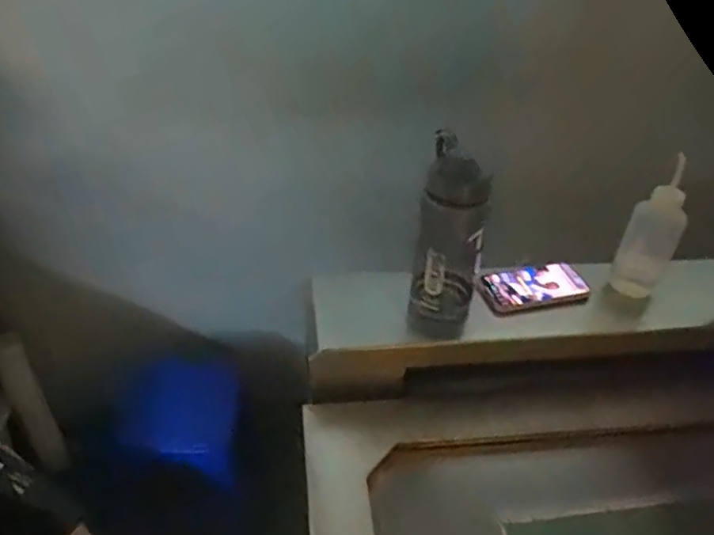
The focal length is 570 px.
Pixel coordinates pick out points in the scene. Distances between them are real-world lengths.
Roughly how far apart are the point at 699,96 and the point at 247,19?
2.200ft

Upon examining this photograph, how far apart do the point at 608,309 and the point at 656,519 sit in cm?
30.9

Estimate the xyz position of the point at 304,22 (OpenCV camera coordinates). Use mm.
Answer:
(-69, -319, 745)

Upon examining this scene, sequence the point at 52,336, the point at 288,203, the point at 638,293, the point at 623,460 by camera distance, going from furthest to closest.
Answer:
the point at 52,336 > the point at 288,203 > the point at 638,293 > the point at 623,460

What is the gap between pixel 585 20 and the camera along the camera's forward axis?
84.2 centimetres

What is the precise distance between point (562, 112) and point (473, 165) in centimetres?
34.5

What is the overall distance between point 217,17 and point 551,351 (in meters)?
0.63

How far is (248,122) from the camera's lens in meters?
0.98

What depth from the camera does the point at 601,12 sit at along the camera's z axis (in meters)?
0.82

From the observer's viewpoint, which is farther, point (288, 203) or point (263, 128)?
point (288, 203)

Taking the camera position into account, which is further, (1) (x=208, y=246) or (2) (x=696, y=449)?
(1) (x=208, y=246)

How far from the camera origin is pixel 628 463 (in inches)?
31.71

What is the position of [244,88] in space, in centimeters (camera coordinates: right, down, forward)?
(-17.0, -27.0, 85.9)

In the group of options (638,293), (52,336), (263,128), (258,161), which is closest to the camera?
(638,293)

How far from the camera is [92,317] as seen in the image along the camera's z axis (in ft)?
4.86

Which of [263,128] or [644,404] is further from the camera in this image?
[263,128]

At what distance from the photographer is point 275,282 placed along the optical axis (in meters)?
1.50

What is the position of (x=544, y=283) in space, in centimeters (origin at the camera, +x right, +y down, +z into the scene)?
(29.4, 2.5, 89.2)

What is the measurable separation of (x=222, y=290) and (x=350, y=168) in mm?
517

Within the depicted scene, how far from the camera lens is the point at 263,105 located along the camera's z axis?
0.94m

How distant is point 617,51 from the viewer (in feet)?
2.85

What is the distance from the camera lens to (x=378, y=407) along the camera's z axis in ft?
2.75

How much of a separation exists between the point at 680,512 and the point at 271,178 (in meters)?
0.92
